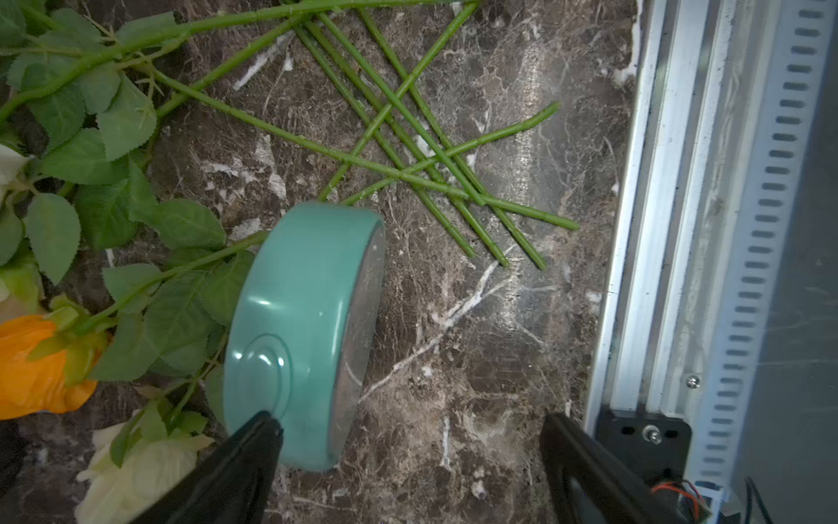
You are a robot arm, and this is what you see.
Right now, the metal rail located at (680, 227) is 25.2 cm from the gripper tips.
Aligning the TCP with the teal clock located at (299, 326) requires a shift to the left.
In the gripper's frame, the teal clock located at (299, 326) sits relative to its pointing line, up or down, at 1.9 cm up.
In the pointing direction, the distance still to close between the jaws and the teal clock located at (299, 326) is 2.4 cm.
